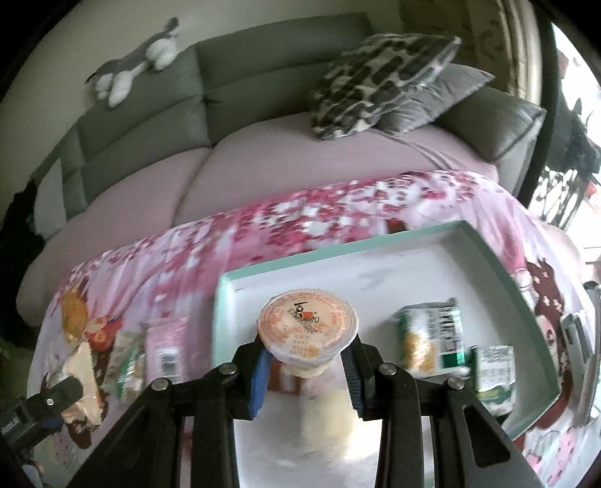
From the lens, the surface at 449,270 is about 221 millimeters away.
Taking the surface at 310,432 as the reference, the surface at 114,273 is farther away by 198 millimeters.
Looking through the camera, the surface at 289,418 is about 160 millimeters away.
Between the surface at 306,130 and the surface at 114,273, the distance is 535 millimeters.
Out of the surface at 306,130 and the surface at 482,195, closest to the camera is the surface at 482,195.
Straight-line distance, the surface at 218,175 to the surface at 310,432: 510 millimeters.
